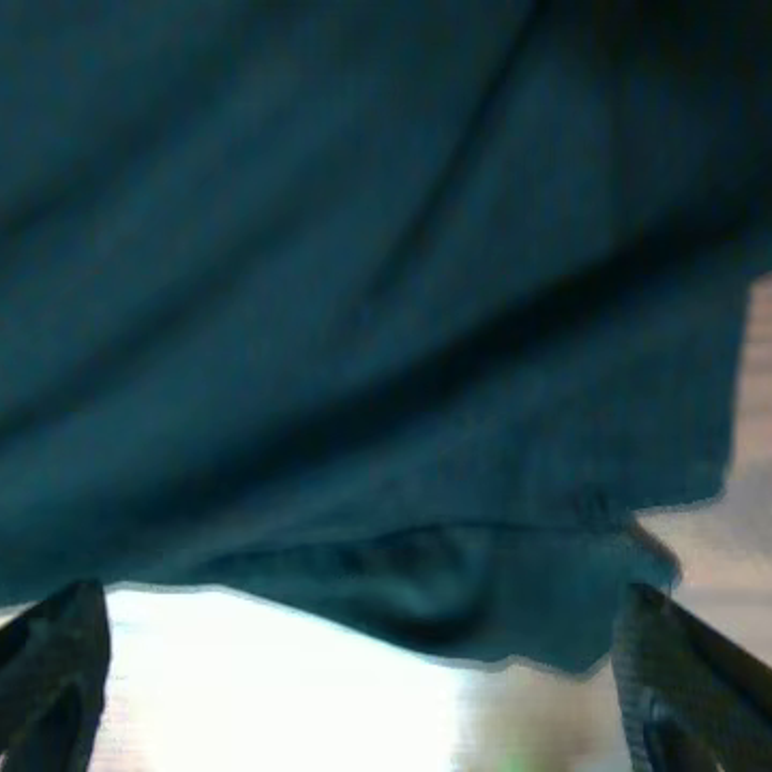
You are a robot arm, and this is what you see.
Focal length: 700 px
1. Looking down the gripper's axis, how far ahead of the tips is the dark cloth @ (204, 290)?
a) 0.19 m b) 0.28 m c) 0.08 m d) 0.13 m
d)
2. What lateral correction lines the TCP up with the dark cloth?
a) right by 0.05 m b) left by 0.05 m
b)
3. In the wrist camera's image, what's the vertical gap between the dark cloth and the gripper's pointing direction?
up by 0.01 m
